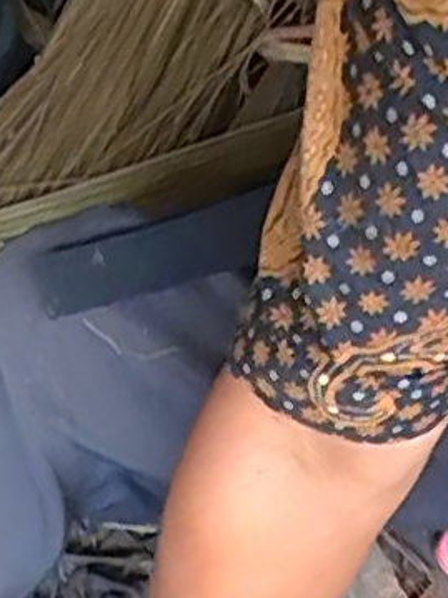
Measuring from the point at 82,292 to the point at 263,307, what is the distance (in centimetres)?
14.5

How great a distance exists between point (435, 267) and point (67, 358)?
0.741 feet

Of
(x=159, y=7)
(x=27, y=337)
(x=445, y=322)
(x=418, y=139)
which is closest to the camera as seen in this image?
(x=418, y=139)

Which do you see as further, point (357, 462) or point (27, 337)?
point (27, 337)

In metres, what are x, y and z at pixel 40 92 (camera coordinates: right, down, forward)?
(-0.168, -0.185, 0.872)

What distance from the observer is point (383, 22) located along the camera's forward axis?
0.901ft

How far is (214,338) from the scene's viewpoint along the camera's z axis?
0.474m

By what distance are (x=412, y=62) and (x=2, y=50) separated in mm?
743

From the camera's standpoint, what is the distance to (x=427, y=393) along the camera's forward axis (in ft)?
1.101

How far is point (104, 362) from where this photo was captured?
1.554ft

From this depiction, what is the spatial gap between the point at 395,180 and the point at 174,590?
0.207 m

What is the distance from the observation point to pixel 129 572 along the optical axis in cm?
69.7

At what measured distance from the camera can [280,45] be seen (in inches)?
31.43

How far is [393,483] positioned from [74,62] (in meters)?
0.612

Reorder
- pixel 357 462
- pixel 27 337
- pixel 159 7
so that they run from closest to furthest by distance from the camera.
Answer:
pixel 357 462
pixel 27 337
pixel 159 7

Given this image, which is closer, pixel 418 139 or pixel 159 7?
pixel 418 139

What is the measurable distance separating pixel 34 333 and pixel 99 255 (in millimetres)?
51

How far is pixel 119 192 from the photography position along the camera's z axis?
2.588ft

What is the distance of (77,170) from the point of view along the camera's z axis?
0.836 meters

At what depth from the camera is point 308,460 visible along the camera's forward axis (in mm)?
371

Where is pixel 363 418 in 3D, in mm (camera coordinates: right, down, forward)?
(50, 44, 341)

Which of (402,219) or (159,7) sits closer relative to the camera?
(402,219)

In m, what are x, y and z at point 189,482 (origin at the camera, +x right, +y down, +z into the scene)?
(-0.014, 0.077, 0.387)
